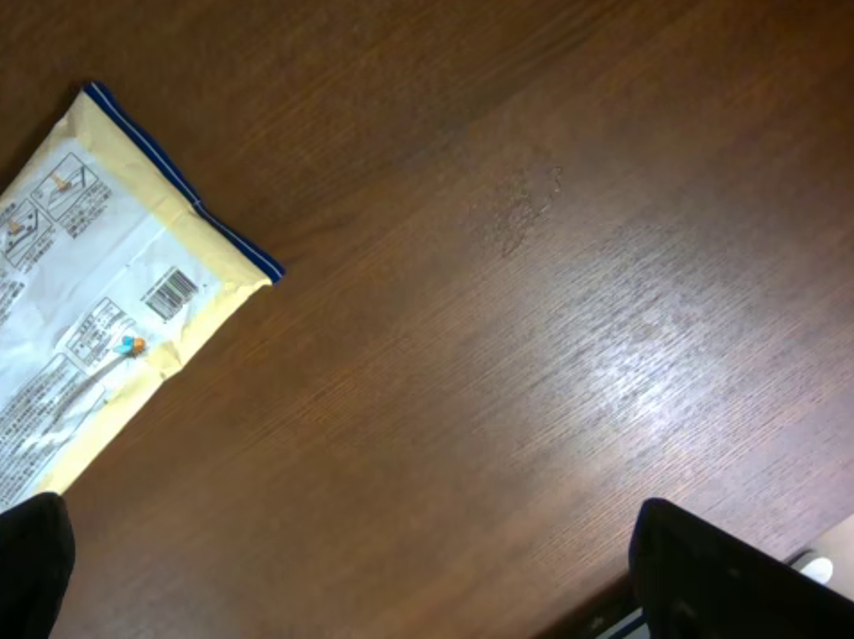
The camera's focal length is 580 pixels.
Question: Which side of the barcode do I nudge, left or right, so it ends up closer to the middle of the image?
Answer: Left.

Question: To push the barcode off the nearer of the photo's left and right edges, which side of it do I poke, left or right?
Answer: Right.

Question: To slip past the bag at pixel (97, 274) without contact, should the gripper travel along the left or right part of the frame?
Answer: Right.

